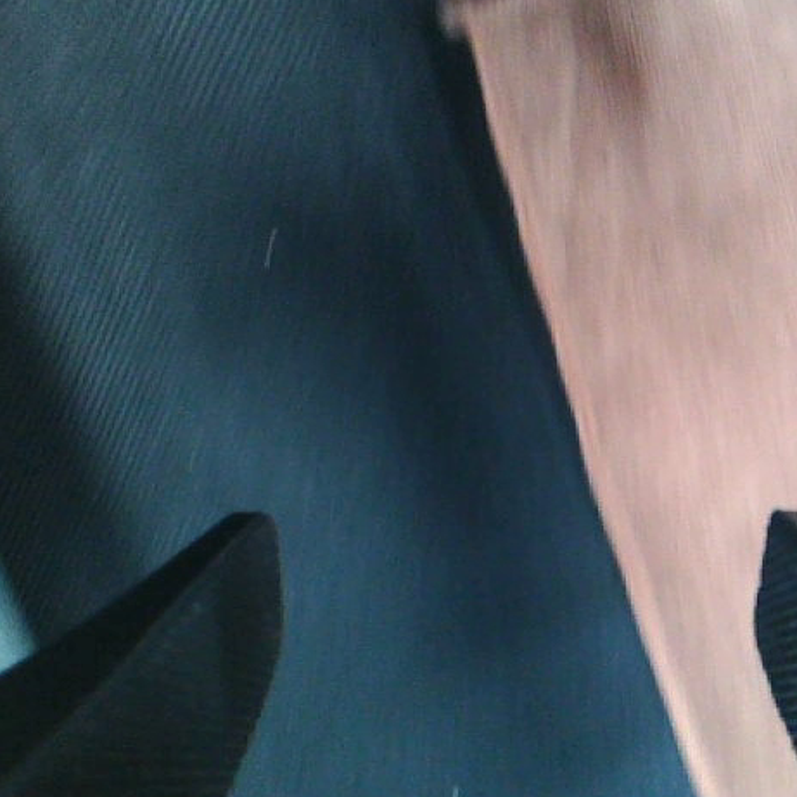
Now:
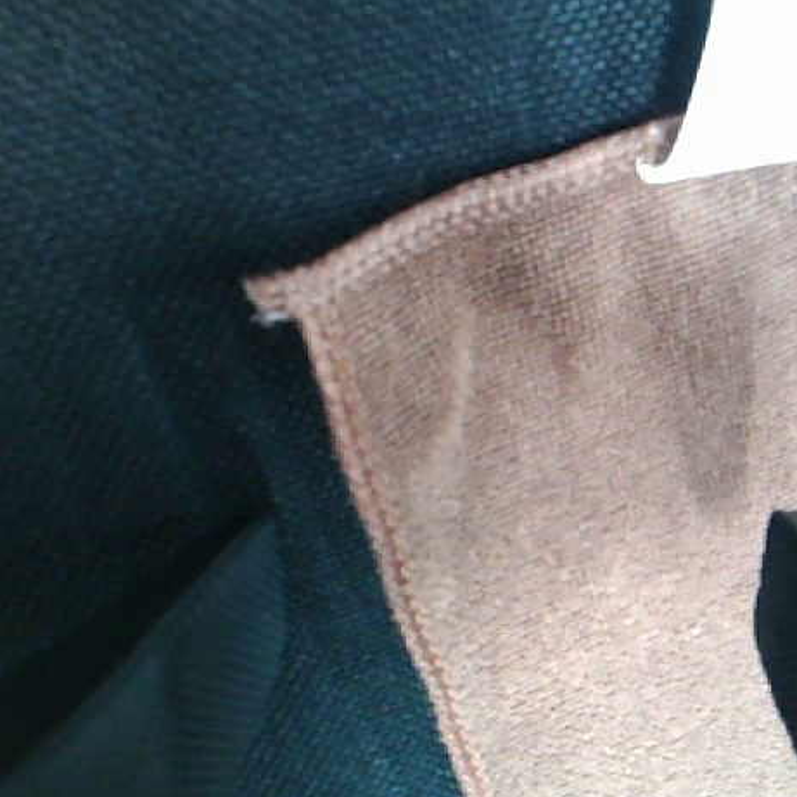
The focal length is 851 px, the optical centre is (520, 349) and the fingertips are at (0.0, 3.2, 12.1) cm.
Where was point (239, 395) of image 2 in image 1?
[433, 93]
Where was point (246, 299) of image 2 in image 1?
[437, 11]
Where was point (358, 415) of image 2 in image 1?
[505, 118]
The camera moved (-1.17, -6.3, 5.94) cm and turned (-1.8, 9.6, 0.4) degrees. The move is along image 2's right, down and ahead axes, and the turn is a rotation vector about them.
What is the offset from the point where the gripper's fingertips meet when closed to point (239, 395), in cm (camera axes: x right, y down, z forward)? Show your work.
In image 1: (433, 93)
Lens distortion: small
Without the rotation = (433, 93) rotated by (1.8, -9.6, -0.4) degrees = (281, 56)
Parallax in y = 56 - 395 = -339 px
Pixels from centre = 56 - 349 = -293 px
Depth = (focal length × move down - pixels from centre × move ahead) / parallax = (851 × (-6.3) - (-293) × 5.94) / (-339) = (-5361.3 - (-1740.42)) / (-339) = -3620.88 / (-339) = 10.7 cm
Right of the camera = (x - centre x) × depth / focal length = (239 - 520) × 10.7 / 851 = -3.5 cm
Down from the camera = (y - centre y) × depth / focal length = (395 - 349) × 10.7 / 851 = 0.6 cm
Offset = (right, down, depth) - fingertips = (-3.5, 0.6, 10.7) - (0.0, 3.2, 12.1) = (-3.5, -2.6, -1.4) cm
If I closed now, would that point be between the fingertips? no
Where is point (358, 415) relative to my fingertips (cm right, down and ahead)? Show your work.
In image 1: (505, 118)
Lens distortion: small
Without the rotation = (505, 118) rotated by (1.8, -9.6, -0.4) degrees = (358, 85)
Parallax in y = 85 - 415 = -330 px
Pixels from centre = 85 - 349 = -264 px
Depth = (focal length × move down - pixels from centre × move ahead) / parallax = (851 × (-6.3) - (-264) × 5.94) / (-330) = (-5361.3 - (-1568.16)) / (-330) = -3793.14 / (-330) = 11.5 cm
Right of the camera = (x - centre x) × depth / focal length = (358 - 520) × 11.5 / 851 = -2.2 cm
Down from the camera = (y - centre y) × depth / focal length = (415 - 349) × 11.5 / 851 = 0.9 cm
Offset = (right, down, depth) - fingertips = (-2.2, 0.9, 11.5) - (0.0, 3.2, 12.1) = (-2.2, -2.3, -0.6) cm
If I closed now, would that point be between the fingertips? no
